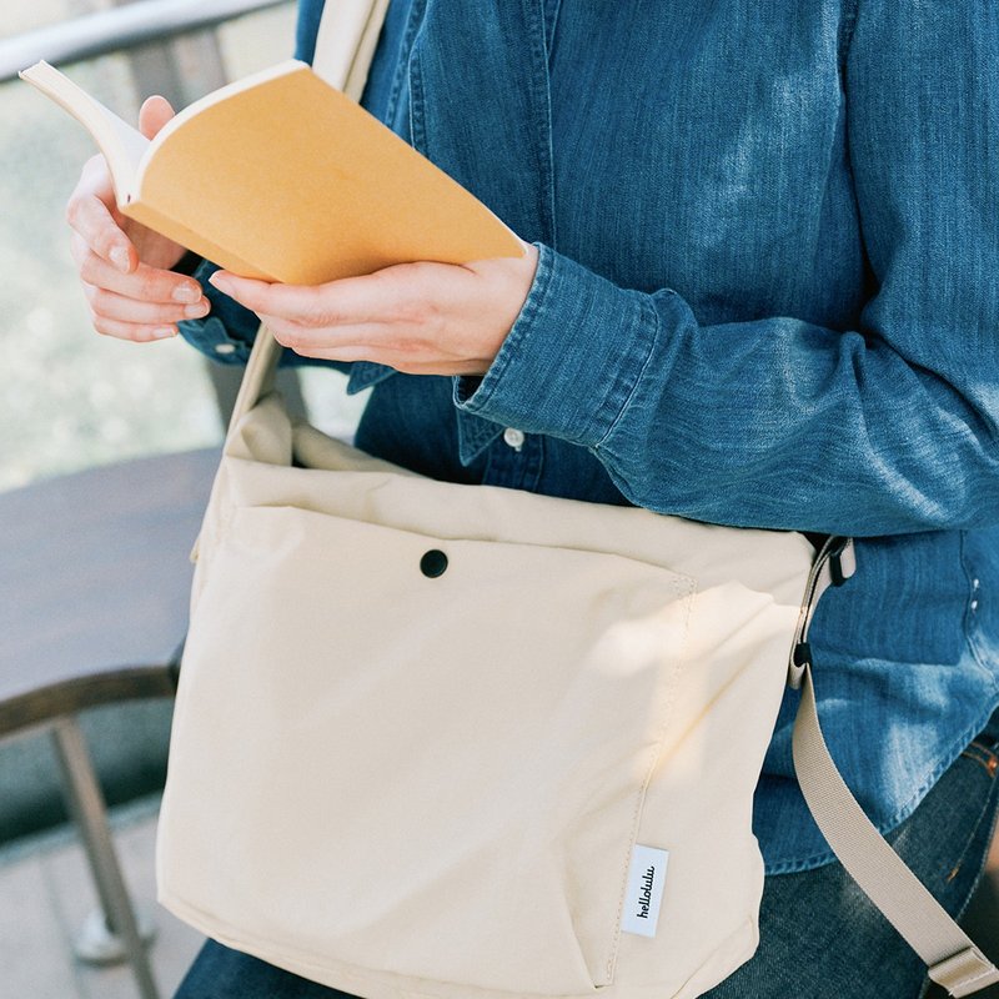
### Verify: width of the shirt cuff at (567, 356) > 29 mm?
Yes

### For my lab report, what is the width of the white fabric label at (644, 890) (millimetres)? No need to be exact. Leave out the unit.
18

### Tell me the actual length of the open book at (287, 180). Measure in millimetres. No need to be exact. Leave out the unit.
221

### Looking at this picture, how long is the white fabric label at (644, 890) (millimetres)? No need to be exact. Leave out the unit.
45

